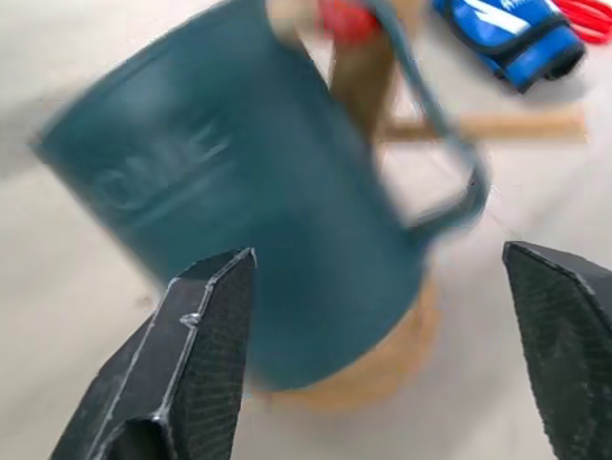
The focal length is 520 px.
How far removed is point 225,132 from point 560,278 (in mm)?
80

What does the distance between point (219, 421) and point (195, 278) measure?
2.1cm

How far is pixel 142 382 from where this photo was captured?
0.205ft

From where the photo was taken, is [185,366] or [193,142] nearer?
[185,366]

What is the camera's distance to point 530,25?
313 mm

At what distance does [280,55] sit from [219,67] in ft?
0.05

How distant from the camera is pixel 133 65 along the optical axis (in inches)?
4.56

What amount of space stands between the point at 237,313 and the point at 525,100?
1.033ft

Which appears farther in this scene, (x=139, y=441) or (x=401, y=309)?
(x=401, y=309)

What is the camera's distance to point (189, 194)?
0.411 ft

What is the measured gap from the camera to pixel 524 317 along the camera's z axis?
9.4 centimetres

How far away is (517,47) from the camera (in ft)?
1.04

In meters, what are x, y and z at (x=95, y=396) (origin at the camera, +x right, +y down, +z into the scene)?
(-0.025, 0.020, 0.063)

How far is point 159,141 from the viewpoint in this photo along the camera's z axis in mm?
121

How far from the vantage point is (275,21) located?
12.1cm

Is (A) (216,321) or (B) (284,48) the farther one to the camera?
(B) (284,48)

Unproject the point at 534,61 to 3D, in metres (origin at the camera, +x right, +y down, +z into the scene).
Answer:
(0.144, -0.106, 0.312)

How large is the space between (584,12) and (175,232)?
0.39 metres

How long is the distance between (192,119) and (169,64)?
0.01 meters

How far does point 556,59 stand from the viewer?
1.014 feet

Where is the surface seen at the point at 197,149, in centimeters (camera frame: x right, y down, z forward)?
(-2.6, -1.9, 12.2)
